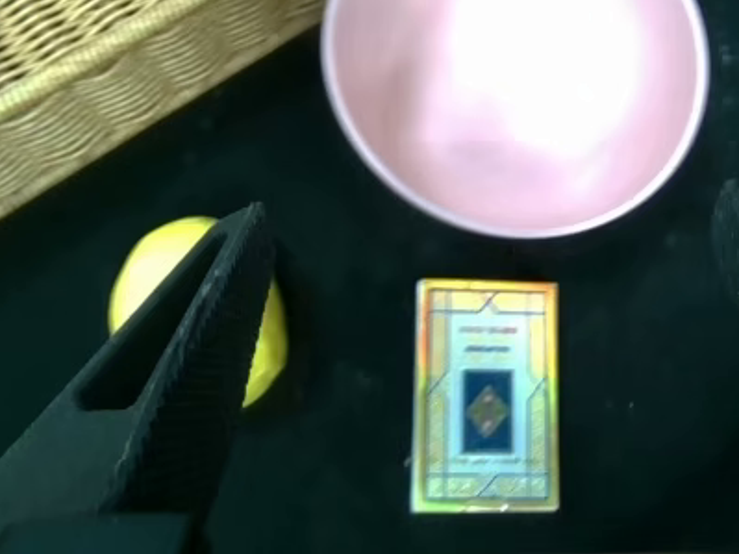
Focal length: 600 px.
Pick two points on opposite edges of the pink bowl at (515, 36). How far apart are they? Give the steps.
Physical size ≈ 14.9 cm
Edge pixels: (325, 70), (708, 70)
Apparent size = 708 - 325 = 383 px
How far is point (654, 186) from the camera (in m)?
0.226
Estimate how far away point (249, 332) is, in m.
0.104
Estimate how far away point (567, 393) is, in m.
0.270
